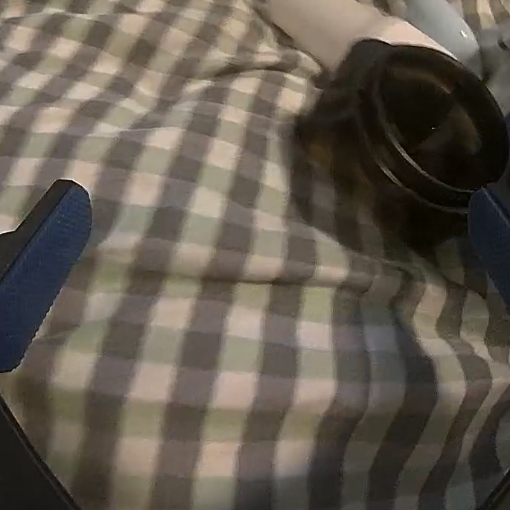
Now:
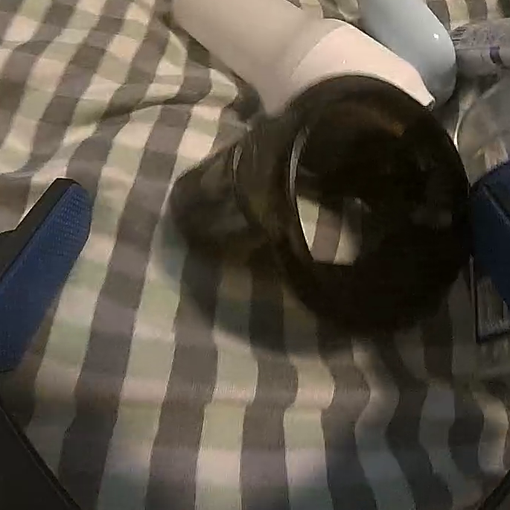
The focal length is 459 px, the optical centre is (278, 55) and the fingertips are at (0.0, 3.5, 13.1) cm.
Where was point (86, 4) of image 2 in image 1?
out of view
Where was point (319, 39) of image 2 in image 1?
[385, 28]
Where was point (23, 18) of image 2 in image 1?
out of view
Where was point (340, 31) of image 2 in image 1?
[399, 25]
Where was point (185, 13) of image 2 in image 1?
[278, 5]
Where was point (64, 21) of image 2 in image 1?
[184, 4]
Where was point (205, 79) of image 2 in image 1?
[295, 55]
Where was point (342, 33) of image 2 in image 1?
[401, 26]
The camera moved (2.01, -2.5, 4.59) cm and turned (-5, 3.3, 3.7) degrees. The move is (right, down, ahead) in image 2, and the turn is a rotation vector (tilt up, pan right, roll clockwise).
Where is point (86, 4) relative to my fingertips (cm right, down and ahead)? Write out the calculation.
Same point in image 1: out of view, so can't triangulate
Depth ≈ 15.7 cm
Right of the camera ≈ -7.0 cm
Down from the camera ≈ -1.9 cm
Offset = (right, down, depth) - fingertips = (-7.0, -1.9, 15.7) - (0.0, 3.5, 13.1) = (-7.0, -5.4, 2.6) cm
Is that point where the fingertips would close? no
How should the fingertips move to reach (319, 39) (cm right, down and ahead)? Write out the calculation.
Same point in image 1: (385, 28)
Lens distortion: small
Corrected for the turn = (385, 28) rotated by (5, -3.3, -3.7) degrees = (355, -18)
Shift in y = -18 - 39 = -57 px
Pixels from centre = -18 - 55 = -73 px
Depth = (focal length * move down - pixels from centre * move ahead) / shift = (459 * (-2.5) - (-73) * 4.59) / (-57) = (-1147.5 - (-335.07)) / (-57) = -812.43 / (-57) = 14.3 cm
Right of the camera = (x - centre x) * depth / focal length = (319 - 278) * 14.3 / 459 = 1.3 cm
Down from the camera = (y - centre y) * depth / focal length = (39 - 55) * 14.3 / 459 = -0.5 cm
Offset = (right, down, depth) - fingertips = (1.3, -0.5, 14.3) - (0.0, 3.5, 13.1) = (1.3, -4.0, 1.2) cm
Is that point where the fingertips would close? no
